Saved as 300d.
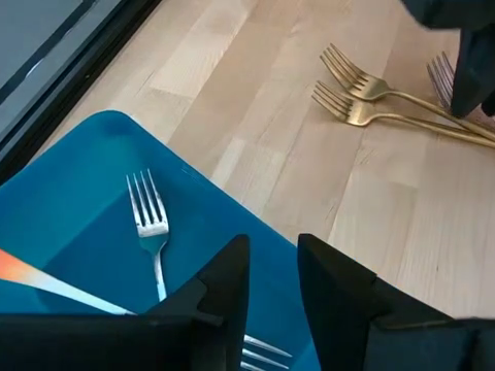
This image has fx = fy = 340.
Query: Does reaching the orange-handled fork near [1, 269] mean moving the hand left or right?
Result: Left
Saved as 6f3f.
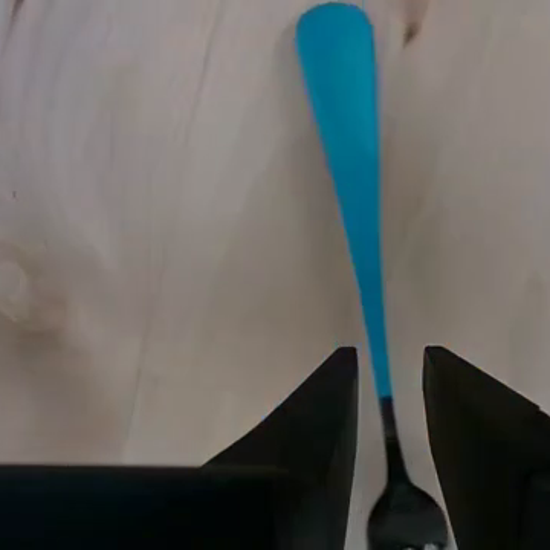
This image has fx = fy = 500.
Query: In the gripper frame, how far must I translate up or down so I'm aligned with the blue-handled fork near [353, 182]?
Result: 3.7 cm up
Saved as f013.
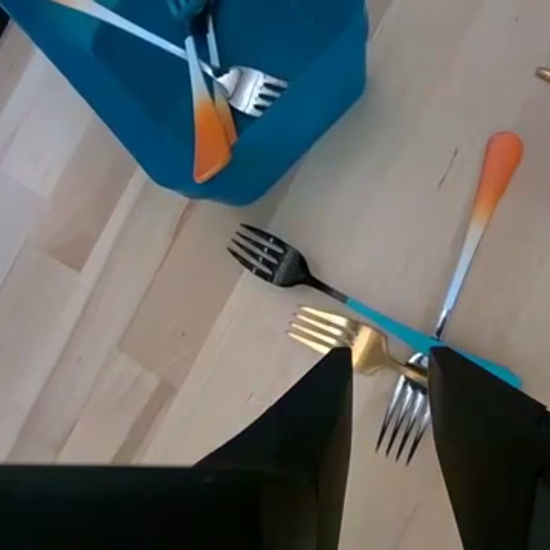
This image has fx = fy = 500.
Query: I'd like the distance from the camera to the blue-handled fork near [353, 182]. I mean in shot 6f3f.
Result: About 12.0 cm
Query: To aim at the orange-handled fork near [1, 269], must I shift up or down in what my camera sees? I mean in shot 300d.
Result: Down
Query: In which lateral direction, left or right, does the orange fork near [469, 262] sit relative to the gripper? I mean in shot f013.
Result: Right
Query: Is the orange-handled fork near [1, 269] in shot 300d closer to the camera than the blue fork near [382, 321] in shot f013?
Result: Yes
